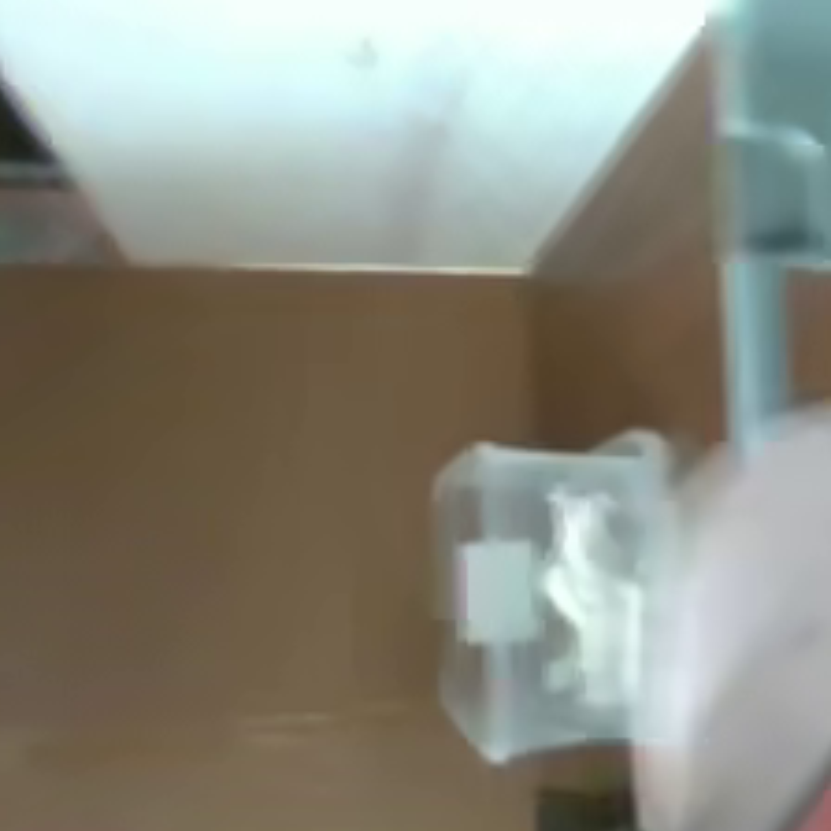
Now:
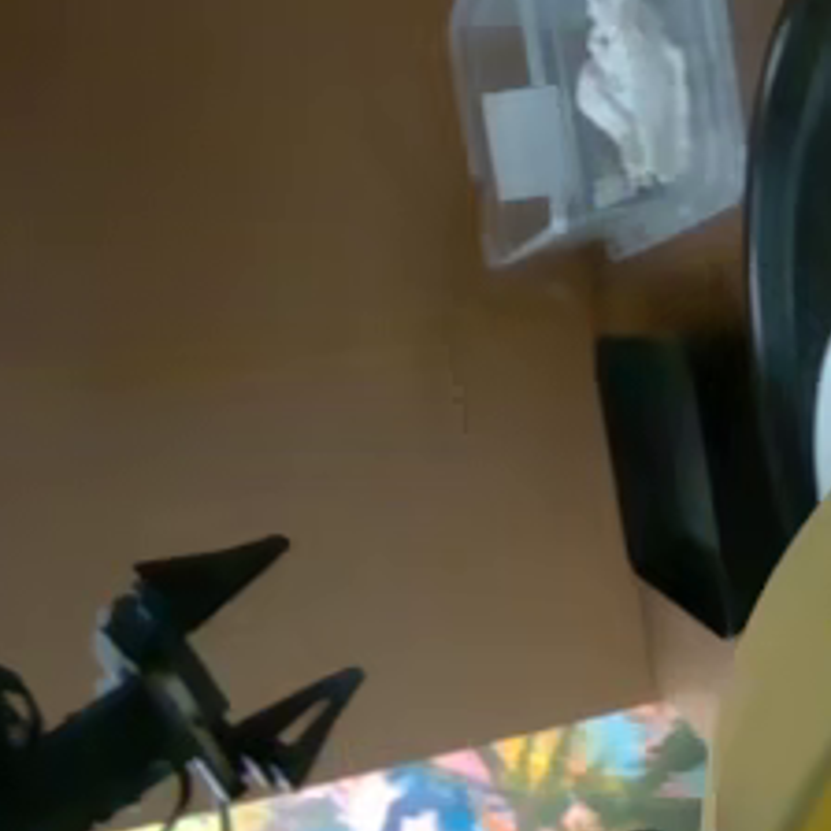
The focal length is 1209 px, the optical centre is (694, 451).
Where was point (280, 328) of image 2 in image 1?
[241, 720]
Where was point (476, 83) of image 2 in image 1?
[455, 535]
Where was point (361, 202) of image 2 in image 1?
[340, 605]
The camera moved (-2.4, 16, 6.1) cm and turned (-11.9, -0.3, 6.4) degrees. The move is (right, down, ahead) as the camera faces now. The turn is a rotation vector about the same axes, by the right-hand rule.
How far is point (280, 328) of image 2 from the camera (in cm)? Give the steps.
In image 1: (241, 720)
Lens distortion: small
With the camera's turn undone = (241, 720) rotated by (11.9, 0.3, -6.4) degrees = (279, 511)
Shift in y = 511 - 328 = 183 px
Pixels from centre = 511 - 451 = 60 px
Depth = (focal length * move down - pixels from centre * move ahead) / shift = (1209 * 16 - 60 * 6.1) / 183 = (19344 - 366) / 183 = 18978 / 183 = 103.7 cm
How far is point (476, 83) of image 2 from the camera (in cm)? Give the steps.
In image 1: (455, 535)
Lens distortion: small
With the camera's turn undone = (455, 535) rotated by (11.9, 0.3, -6.4) degrees = (457, 309)
Shift in y = 309 - 83 = 226 px
Pixels from centre = 309 - 451 = -142 px
Depth = (focal length * move down - pixels from centre * move ahead) / shift = (1209 * 16 - (-142) * 6.1) / 226 = (19344 - (-866.2)) / 226 = 20210.2 / 226 = 89.4 cm
